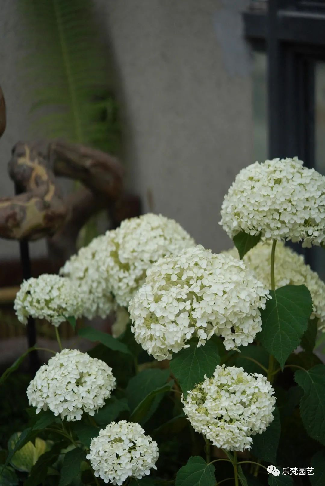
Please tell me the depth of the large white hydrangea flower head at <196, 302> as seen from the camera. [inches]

46.4 inches

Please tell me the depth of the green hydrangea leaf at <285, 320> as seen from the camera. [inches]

48.3 inches

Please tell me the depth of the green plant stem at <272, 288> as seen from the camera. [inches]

51.7 inches

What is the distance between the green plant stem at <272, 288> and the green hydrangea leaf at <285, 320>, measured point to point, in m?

0.095 meters

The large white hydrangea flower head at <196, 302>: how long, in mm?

181 millimeters

